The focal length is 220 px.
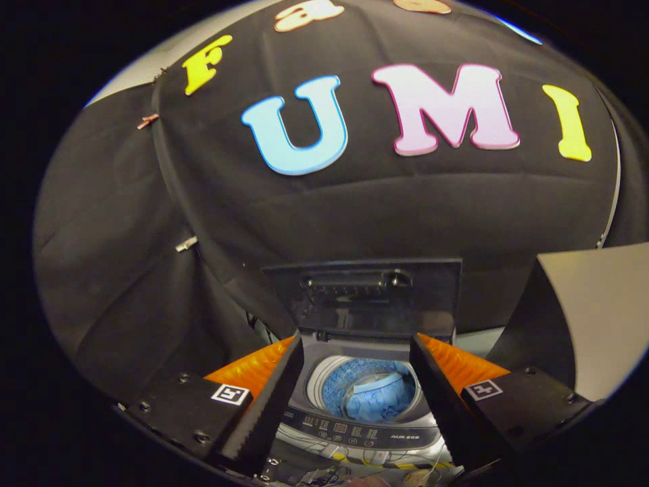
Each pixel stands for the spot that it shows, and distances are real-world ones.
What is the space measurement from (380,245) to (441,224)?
0.659ft

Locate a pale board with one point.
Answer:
[608, 311]

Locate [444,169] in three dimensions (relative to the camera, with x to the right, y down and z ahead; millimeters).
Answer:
(298, -223, 477)

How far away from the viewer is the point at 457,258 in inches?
10.24

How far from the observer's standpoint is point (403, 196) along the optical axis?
1.828 ft

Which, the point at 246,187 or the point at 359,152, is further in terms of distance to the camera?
the point at 246,187

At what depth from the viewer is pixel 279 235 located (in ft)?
2.513

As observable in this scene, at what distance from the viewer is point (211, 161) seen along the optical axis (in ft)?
2.208

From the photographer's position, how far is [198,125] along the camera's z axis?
0.602m

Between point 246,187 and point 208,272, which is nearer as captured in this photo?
point 246,187

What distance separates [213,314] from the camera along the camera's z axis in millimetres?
949

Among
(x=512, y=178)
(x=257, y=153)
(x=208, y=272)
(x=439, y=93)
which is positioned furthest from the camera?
(x=208, y=272)

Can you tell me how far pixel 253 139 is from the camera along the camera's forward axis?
1.927 feet

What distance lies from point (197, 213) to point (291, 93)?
64.6 cm

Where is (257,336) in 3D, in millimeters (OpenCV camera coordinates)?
(-414, 612, 1155)

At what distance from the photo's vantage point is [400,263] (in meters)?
0.295

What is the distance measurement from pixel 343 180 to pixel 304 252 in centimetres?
32.8

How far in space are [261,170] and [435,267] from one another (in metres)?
0.591

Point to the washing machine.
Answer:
[362,433]
